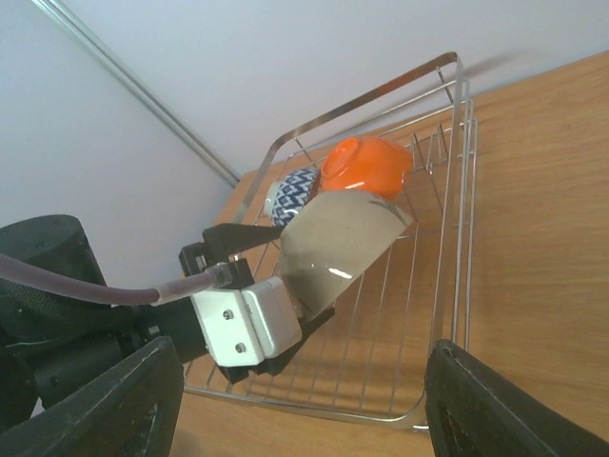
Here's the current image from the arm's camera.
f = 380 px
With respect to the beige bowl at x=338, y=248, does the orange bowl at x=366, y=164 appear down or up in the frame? up
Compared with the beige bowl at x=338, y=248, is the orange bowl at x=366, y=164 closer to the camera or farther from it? farther
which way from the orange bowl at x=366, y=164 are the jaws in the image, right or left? left
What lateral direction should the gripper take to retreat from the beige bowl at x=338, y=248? left
